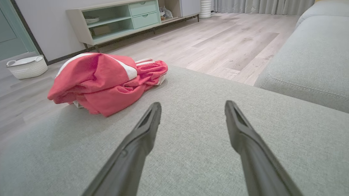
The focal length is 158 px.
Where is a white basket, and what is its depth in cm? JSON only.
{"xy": [27, 66], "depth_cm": 151.6}
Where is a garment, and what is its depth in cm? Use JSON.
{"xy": [104, 81], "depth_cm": 29.9}
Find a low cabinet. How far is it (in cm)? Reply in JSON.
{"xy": [136, 18], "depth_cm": 202.8}
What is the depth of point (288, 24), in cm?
236.7
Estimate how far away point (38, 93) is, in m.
1.32
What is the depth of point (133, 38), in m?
2.40
